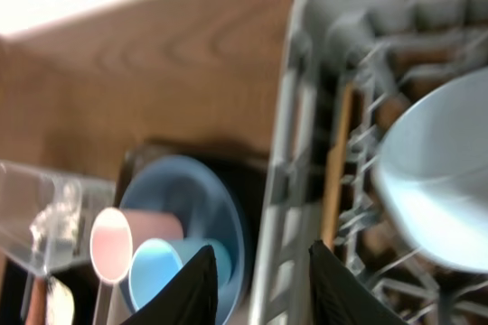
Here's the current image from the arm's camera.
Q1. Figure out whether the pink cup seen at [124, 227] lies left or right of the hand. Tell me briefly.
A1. Left, as far as I can tell.

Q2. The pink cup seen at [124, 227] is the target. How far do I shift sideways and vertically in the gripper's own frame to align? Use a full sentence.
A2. The gripper should go 14.7 centimetres to the left and 12.9 centimetres down.

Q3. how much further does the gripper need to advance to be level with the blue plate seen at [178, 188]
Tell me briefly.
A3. 25.4 centimetres forward.

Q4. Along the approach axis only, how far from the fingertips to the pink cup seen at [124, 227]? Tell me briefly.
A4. Approx. 19.0 centimetres.

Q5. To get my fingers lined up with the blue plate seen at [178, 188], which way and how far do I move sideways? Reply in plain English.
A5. For the blue plate seen at [178, 188]: 10.1 centimetres to the left.

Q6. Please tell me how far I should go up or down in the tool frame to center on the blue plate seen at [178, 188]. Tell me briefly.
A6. The gripper should go 11.6 centimetres down.

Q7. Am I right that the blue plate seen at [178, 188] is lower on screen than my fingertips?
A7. No.

